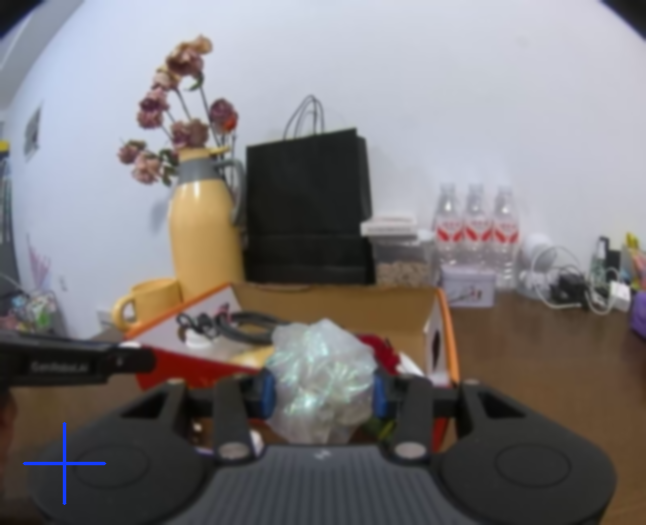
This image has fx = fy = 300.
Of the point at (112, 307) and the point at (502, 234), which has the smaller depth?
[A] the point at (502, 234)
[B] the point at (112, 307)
A
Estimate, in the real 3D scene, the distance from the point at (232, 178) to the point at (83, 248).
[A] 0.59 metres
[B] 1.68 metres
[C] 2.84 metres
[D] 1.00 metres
D
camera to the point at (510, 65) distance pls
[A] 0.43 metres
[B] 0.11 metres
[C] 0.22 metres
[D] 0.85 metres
A
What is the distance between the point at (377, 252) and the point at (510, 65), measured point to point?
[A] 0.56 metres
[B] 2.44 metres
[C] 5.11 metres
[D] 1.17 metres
A
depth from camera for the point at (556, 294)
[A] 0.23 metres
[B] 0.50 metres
B
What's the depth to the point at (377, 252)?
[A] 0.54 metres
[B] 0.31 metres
A
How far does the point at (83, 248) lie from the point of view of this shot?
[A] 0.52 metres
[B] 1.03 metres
B
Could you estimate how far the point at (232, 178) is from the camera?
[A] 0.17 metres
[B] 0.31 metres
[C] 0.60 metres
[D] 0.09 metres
C
